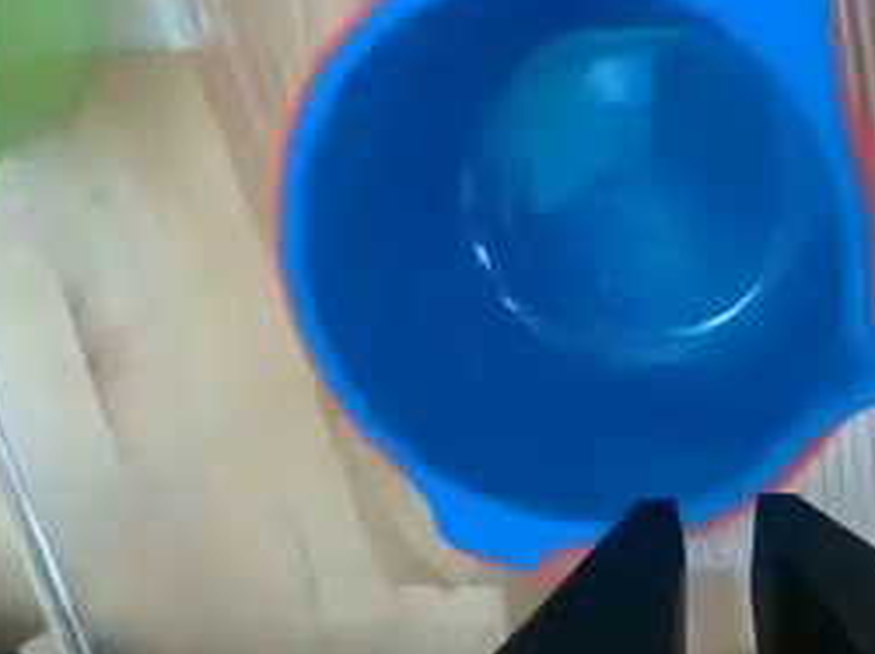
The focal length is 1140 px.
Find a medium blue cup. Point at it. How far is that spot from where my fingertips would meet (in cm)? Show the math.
Where the fingertips would meet: pixel (710, 550), depth: about 11.0 cm
Medium blue cup: pixel (579, 253), depth: about 19.7 cm
Ahead = object depth - fingertip depth = 19.7 - 11.0 = 8.7 cm
Right of the fingertips: about -1.5 cm
Down from the fingertips: about -3.6 cm
Distance = sqrt(ahead^2 + right^2 + down^2) = sqrt(8.7^2 + (-1.5)^2 + (-3.6)^2) = 9.5 cm
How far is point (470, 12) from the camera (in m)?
0.15
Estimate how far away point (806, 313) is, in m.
0.17
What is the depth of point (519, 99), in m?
0.18
